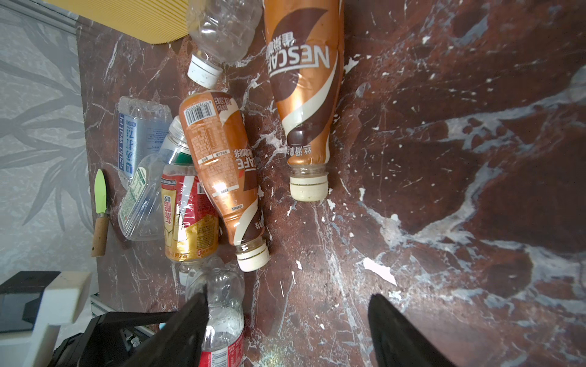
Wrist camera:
The estimated depth of the spot at (154, 342) from the camera is 65 mm.
The estimated depth of the spot at (421, 78) from the camera is 145 mm.
The estimated depth of the spot at (190, 232) from the camera is 224 mm.
The estimated depth of the spot at (268, 242) from the camera is 227 mm.
The estimated depth of the spot at (121, 65) from the camera is 412 mm.
The estimated depth of the spot at (371, 121) from the camera is 165 mm.
The straight-line distance between the spot at (421, 78) and the spot at (371, 121) is 41 mm.
